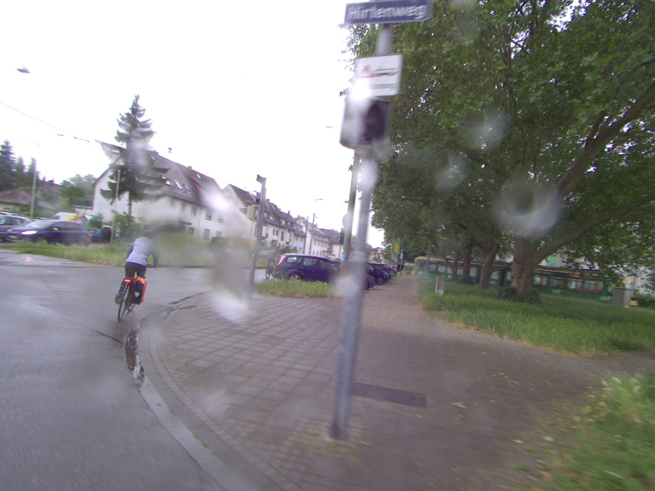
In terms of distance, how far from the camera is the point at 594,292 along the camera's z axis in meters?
39.6

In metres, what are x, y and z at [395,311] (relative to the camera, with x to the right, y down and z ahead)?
(2.12, 2.00, 12.75)

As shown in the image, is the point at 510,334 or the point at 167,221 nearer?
the point at 510,334

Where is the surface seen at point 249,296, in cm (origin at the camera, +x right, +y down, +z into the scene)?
(-245, 154, 1247)

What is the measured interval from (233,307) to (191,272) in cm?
888

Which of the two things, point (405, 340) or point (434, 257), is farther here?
point (434, 257)

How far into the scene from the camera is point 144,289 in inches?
272

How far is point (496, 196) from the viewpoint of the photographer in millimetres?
27535

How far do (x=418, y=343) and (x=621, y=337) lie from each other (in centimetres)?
672

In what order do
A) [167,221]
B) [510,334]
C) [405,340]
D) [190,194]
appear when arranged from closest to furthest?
[405,340]
[510,334]
[167,221]
[190,194]

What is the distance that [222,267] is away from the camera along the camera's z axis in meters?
24.2

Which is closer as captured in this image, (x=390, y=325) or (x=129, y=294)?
(x=129, y=294)

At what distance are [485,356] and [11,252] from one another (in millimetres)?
18434

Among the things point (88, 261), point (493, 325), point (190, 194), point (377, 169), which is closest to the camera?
point (377, 169)

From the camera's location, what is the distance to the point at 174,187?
52.5 meters

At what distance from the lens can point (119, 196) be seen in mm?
40928

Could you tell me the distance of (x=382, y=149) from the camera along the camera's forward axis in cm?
323

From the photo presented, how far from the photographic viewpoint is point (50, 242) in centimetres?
2068

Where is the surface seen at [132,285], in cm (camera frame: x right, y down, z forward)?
(-331, 66, 676)

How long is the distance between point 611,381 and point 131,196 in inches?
1707

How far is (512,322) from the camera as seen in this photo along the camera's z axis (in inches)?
434

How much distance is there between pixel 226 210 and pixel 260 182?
5518cm

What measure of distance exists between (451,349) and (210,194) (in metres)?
58.3
